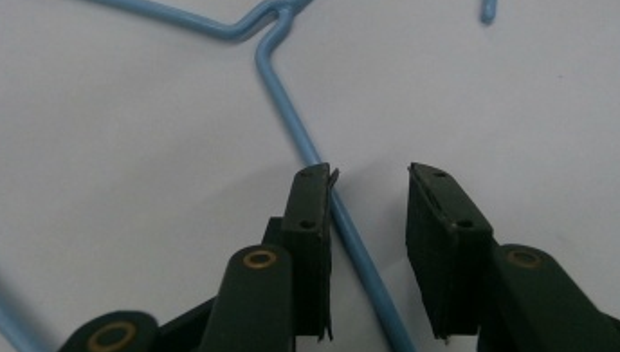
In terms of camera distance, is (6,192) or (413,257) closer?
(413,257)

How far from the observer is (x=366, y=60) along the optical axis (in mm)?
124

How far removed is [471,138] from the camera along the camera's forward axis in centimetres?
11.6

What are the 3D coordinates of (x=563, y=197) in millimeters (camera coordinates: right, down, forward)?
(74, 6, 110)

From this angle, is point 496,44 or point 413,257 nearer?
point 413,257

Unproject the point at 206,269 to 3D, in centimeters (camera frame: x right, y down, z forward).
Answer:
(-2.8, 2.6, 10.8)

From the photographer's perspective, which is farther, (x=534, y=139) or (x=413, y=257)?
(x=534, y=139)

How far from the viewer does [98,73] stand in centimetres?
12.6

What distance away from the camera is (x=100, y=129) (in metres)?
0.12

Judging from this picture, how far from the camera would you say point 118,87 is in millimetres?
124

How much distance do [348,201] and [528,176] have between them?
54 millimetres

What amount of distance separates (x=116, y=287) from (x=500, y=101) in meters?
0.12

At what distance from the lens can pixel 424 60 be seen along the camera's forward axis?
124 millimetres

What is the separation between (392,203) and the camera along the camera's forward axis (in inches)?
4.39

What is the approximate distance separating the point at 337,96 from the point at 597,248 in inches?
3.41

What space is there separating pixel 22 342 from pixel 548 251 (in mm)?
143

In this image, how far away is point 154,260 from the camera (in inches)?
4.31
